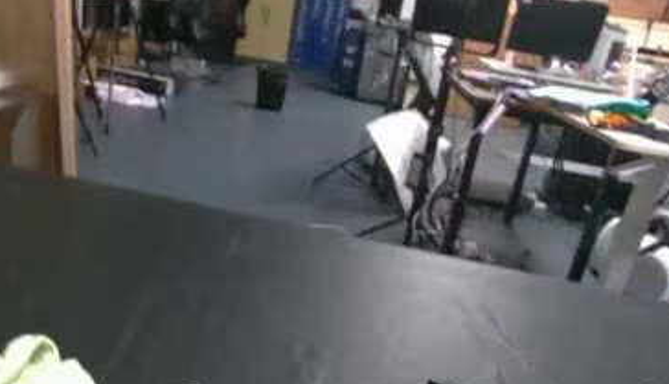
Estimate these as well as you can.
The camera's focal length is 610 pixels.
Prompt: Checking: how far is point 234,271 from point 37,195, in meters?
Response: It's about 0.218m.

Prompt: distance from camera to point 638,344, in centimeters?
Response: Its depth is about 46.9cm.

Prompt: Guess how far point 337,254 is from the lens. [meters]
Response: That's 0.534m.

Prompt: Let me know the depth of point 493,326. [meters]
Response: Maybe 0.458m.

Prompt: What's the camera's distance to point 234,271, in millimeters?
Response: 470mm or so.

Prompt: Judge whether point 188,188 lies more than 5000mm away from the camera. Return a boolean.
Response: False

